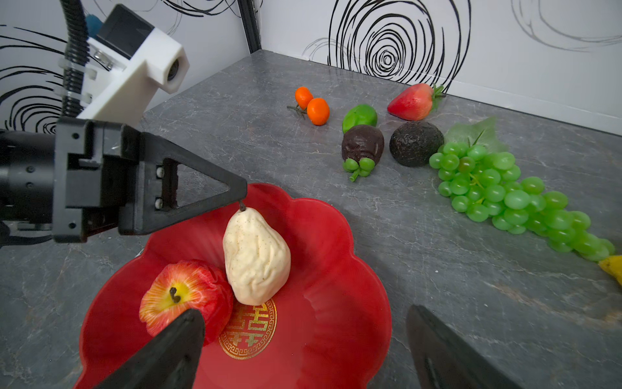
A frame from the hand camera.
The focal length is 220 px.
Question: Seen through the front of a slide of this image, which side holds the red apple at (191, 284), left or right? Return JSON.
Answer: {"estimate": "left"}

Question: To keep the red apple in the shot while discarding one half, left or right, which half goes? Return JSON.
Answer: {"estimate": "right"}

